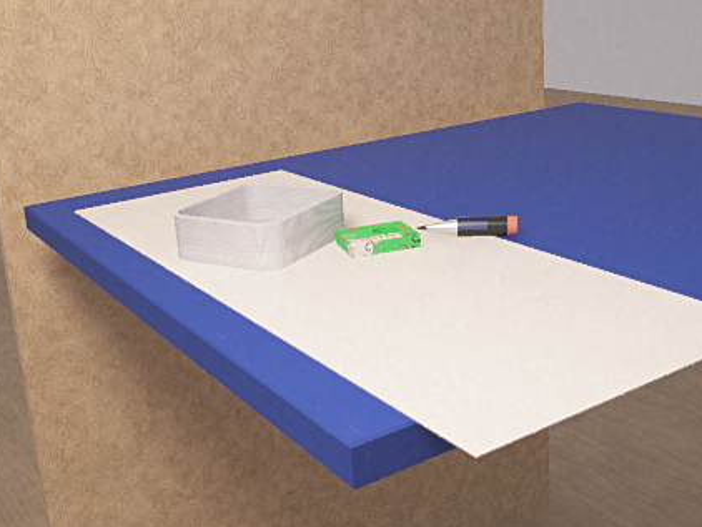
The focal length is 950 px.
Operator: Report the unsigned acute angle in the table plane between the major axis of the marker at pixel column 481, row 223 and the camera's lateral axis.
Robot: roughly 8°
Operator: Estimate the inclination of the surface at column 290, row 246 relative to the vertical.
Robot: roughly 0°
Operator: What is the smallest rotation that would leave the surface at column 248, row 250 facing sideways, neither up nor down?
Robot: roughly 0°
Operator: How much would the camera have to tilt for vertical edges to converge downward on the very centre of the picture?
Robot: roughly 72°
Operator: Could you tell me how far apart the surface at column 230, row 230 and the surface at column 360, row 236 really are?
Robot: roughly 11 centimeters
